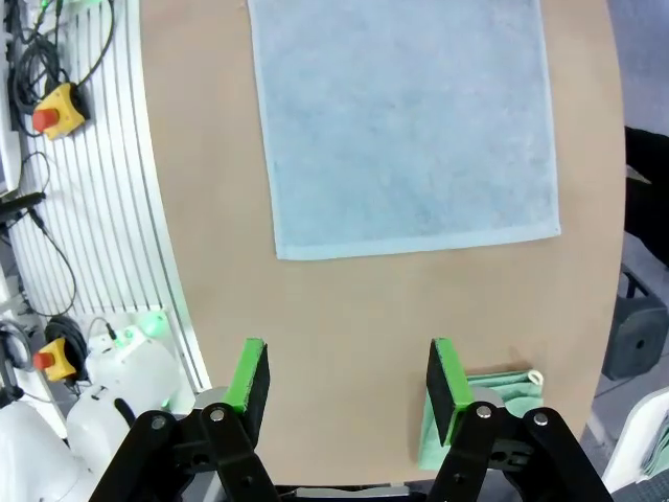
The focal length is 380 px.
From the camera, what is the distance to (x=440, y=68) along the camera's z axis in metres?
0.369

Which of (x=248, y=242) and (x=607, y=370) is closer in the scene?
(x=248, y=242)

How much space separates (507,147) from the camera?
1.277 ft

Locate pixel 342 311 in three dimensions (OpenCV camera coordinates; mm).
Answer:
(7, 63, 466)

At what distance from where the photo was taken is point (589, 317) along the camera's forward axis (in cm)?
44.8

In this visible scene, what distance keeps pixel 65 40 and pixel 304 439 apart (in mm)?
839

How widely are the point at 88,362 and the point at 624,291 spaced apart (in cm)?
175.8

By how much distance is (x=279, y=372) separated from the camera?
1.652 feet

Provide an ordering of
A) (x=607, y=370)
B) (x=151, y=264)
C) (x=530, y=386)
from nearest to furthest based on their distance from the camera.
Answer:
(x=530, y=386) < (x=151, y=264) < (x=607, y=370)

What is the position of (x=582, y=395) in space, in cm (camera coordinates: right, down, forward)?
(39.4, 21.7, 49.0)

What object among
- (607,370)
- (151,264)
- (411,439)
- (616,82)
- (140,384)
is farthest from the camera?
(607,370)

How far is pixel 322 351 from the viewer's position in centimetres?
48.7

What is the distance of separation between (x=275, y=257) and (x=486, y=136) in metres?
0.284

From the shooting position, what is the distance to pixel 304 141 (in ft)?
1.331

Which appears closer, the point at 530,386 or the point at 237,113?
the point at 237,113

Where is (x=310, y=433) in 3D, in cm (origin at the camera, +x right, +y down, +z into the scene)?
(-3.9, 26.3, 53.6)

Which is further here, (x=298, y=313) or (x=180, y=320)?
(x=180, y=320)

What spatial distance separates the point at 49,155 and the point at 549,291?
886mm

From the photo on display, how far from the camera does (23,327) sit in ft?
2.160

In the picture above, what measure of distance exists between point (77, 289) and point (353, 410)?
0.596 metres

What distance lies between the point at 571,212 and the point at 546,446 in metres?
0.416

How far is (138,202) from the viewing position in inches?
23.09

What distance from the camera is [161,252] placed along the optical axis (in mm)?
611
